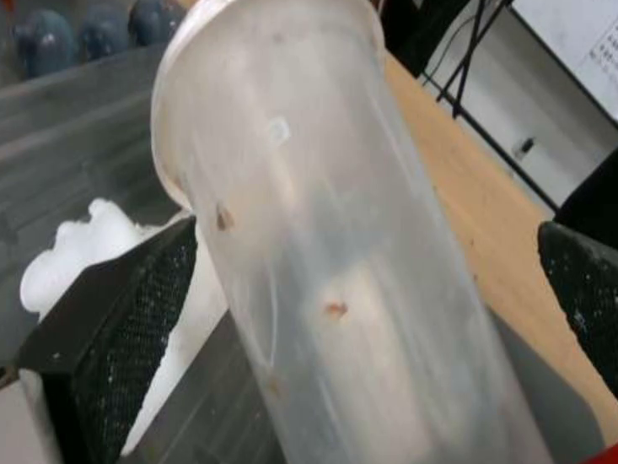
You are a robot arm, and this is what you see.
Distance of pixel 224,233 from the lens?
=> 12.6 centimetres
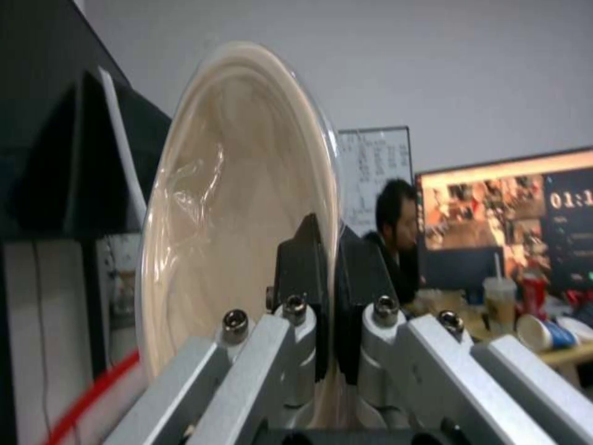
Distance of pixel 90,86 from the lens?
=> 93.6 centimetres
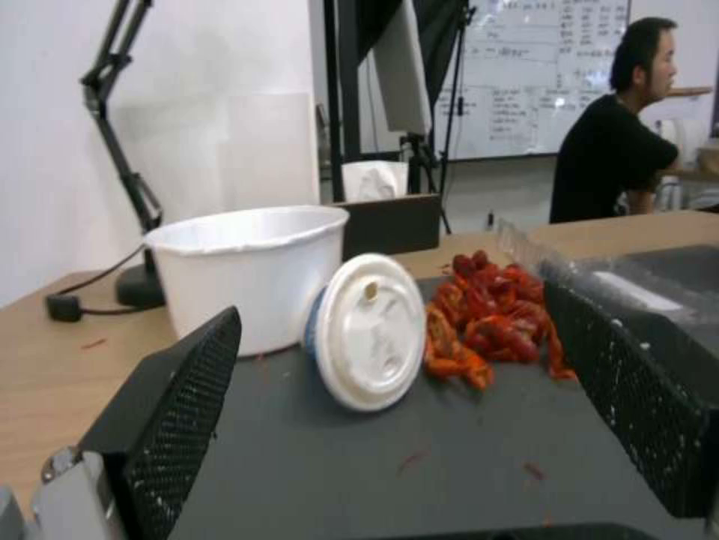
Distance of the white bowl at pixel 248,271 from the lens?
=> 33.3 centimetres
